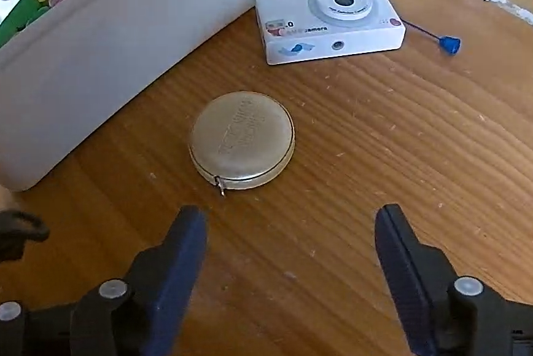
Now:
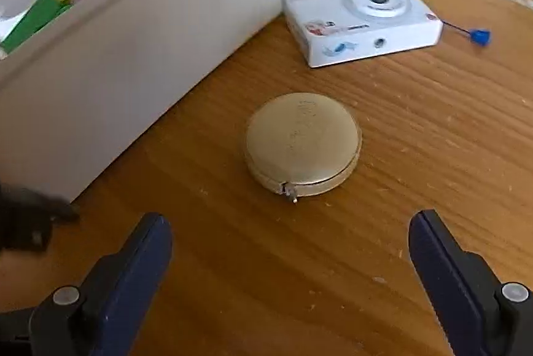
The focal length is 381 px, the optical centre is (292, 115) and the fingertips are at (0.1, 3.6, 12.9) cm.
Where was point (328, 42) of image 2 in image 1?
[285, 42]
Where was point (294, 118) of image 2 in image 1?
[231, 116]
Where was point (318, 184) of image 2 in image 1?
[246, 180]
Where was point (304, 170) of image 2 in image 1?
[234, 166]
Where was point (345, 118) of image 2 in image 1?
[281, 119]
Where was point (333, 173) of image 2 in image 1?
[261, 171]
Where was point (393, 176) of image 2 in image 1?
[322, 179]
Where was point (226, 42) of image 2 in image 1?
[195, 35]
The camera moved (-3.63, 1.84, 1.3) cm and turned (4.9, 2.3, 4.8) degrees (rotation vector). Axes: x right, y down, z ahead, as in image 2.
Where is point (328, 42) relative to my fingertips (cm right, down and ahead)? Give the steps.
Match in image 1: (285, 42)
Lens distortion: small
Without the rotation = (285, 42) rotated by (-4.9, -2.3, -4.8) degrees = (265, 77)
Shift in x = 265 - 328 = -63 px
Pixels from centre = 265 - 292 = -27 px
Depth = (focal length * move right - pixels from centre * move ahead) / shift = (381 * (-3.63) - (-27) * 1.3) / (-63) = (-1383.03 - (-35.1)) / (-63) = -1347.93 / (-63) = 21.4 cm
Right of the camera = (x - centre x) * depth / focal length = (328 - 292) * 21.4 / 381 = 2.0 cm
Down from the camera = (y - centre y) * depth / focal length = (42 - 115) * 21.4 / 381 = -4.1 cm
From the fingertips = (right, down, depth) - fingertips = (2.0, -4.1, 21.4) - (0.1, 3.6, 12.9) = (1.9, -7.7, 8.5) cm
Between the fingers? no
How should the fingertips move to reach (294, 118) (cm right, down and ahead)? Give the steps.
Match in image 1: (231, 116)
Lens distortion: small
Without the rotation = (231, 116) rotated by (-4.9, -2.3, -4.8) degrees = (217, 155)
Shift in x = 217 - 294 = -77 px
Pixels from centre = 217 - 292 = -75 px
Depth = (focal length * move right - pixels from centre * move ahead) / shift = (381 * (-3.63) - (-75) * 1.3) / (-77) = (-1383.03 - (-97.5)) / (-77) = -1285.53 / (-77) = 16.7 cm
Right of the camera = (x - centre x) * depth / focal length = (294 - 292) * 16.7 / 381 = 0.1 cm
Down from the camera = (y - centre y) * depth / focal length = (118 - 115) * 16.7 / 381 = 0.1 cm
From the fingertips = (right, down, depth) - fingertips = (0.1, 0.1, 16.7) - (0.1, 3.6, 12.9) = (0.0, -3.5, 3.8) cm
Between the fingers? no
